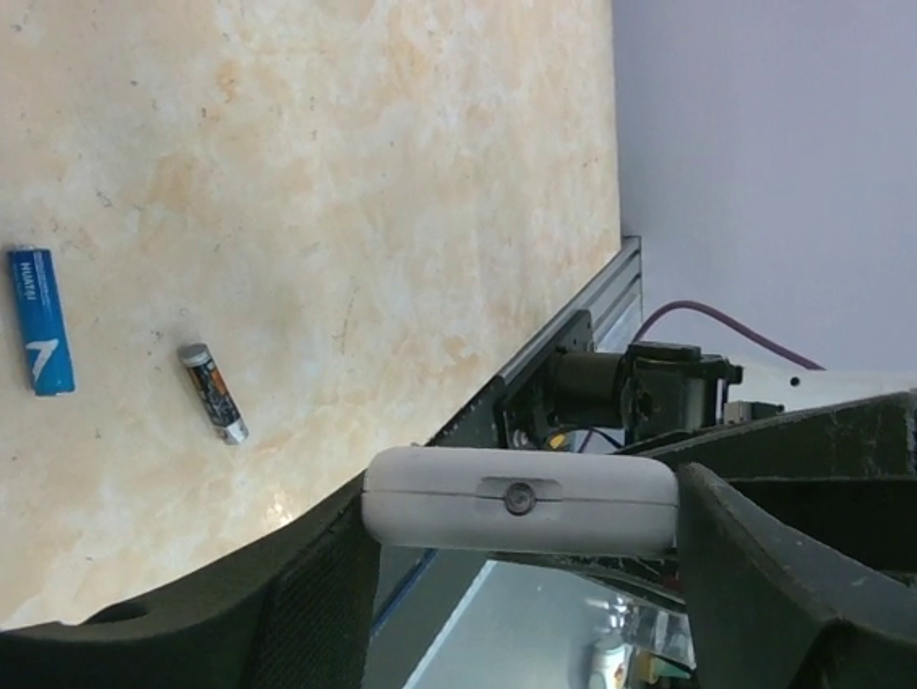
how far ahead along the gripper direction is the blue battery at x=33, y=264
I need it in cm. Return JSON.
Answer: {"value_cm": 7.2}
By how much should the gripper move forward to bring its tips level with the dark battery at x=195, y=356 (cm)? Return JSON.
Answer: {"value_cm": 8.9}
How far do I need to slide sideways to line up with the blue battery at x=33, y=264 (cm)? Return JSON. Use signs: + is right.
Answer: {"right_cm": -14.2}
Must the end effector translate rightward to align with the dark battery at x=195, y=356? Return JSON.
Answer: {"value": false}
